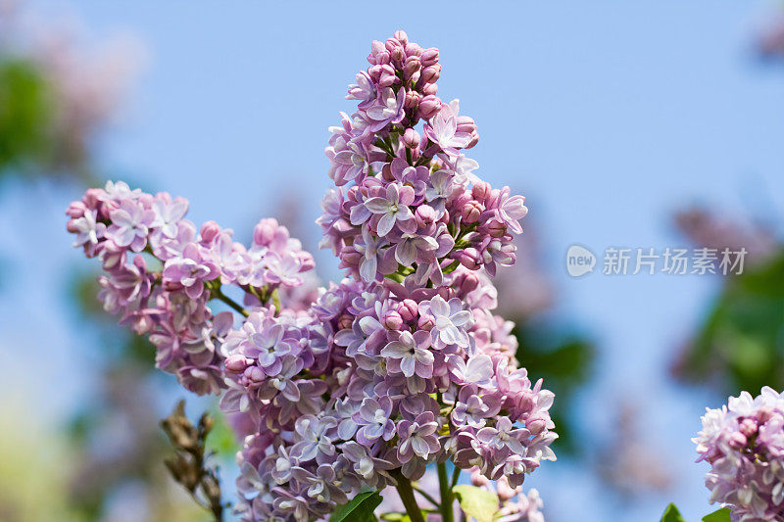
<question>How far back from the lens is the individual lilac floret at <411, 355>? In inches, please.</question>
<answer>19</answer>
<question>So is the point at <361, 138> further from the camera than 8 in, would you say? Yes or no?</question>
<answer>Yes</answer>
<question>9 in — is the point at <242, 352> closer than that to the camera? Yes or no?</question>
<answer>No</answer>
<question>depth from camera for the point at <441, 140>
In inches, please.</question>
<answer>20</answer>
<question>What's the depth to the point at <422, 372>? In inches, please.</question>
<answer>19</answer>
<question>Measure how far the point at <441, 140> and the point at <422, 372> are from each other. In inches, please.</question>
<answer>3</answer>
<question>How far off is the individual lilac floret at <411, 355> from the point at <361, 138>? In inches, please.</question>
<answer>3</answer>
